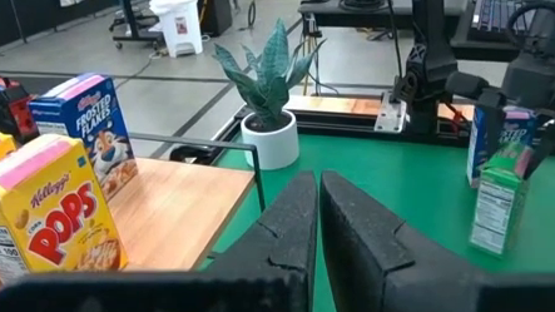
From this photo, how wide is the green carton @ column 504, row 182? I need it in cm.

about 5.8 centimetres

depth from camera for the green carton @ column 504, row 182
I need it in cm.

about 44.6 centimetres

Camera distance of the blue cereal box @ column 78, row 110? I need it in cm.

about 38.4 centimetres

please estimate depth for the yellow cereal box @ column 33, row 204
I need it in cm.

about 26.2 centimetres

